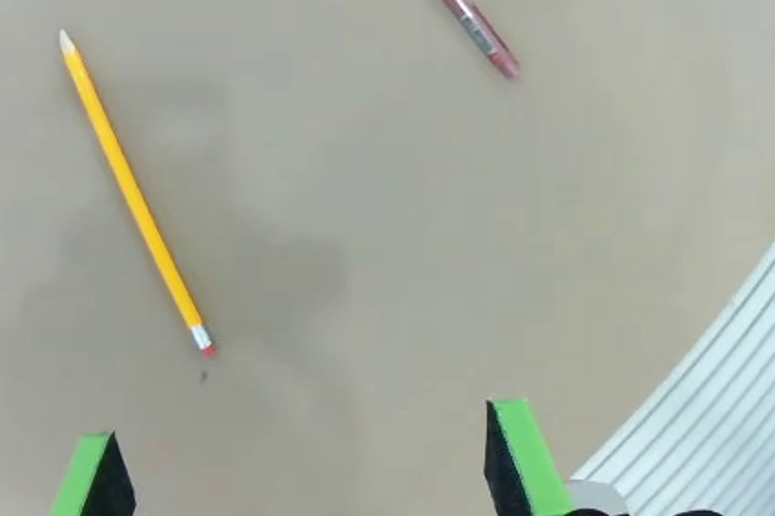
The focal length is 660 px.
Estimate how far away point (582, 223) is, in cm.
37.1
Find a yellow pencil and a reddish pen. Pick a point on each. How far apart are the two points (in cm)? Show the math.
Yellow pencil: at (82, 81), depth ≈ 31.1 cm
Reddish pen: at (464, 8), depth ≈ 33.8 cm
Gap in the image plane ≈ 20.4 cm
Depth gap = 33.8 - 31.1 = 2.7 cm
Straight-line distance = √(gap in the image plane² + depth gap²) = √(20.4² + 2.7²) = 20.6 cm
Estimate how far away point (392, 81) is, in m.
0.342
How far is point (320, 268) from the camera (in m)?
0.351
